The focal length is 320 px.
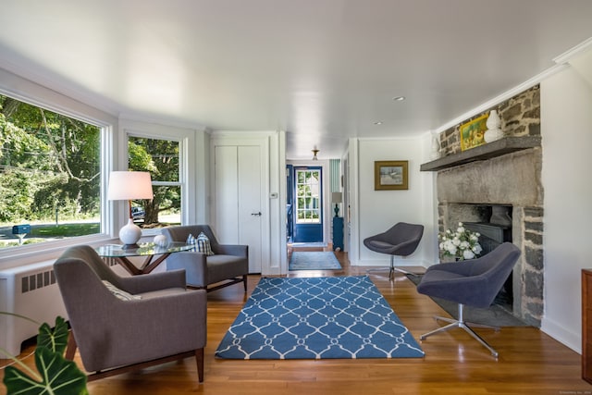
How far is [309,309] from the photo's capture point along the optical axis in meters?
3.22

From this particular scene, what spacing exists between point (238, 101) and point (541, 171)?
9.42 ft

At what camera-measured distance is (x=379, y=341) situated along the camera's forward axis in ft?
8.21

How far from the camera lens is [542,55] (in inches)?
89.6

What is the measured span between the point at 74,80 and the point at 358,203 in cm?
406

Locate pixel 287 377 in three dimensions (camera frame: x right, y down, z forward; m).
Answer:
(-0.06, 1.18, 2.06)

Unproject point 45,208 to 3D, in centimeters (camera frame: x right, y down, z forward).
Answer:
(-231, 10, 291)

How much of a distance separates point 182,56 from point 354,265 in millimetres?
4091

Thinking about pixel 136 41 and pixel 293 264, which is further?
pixel 293 264

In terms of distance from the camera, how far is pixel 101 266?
7.45ft

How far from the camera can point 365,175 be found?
530 centimetres

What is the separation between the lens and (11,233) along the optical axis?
2.59 m

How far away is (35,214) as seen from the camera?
281 cm

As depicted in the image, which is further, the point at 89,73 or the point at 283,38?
the point at 89,73

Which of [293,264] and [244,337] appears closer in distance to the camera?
[244,337]

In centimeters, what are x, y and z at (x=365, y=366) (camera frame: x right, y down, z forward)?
(48, 117, 218)

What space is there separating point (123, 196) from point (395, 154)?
13.4 feet

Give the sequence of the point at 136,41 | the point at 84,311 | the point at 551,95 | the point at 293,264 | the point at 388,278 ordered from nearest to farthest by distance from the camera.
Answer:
1. the point at 84,311
2. the point at 136,41
3. the point at 551,95
4. the point at 388,278
5. the point at 293,264

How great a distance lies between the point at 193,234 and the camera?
4027mm

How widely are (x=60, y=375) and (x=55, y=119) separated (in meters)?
2.94

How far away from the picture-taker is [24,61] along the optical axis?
2.37m

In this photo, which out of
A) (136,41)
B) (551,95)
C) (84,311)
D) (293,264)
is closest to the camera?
(84,311)

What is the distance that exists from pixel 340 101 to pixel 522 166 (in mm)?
1780
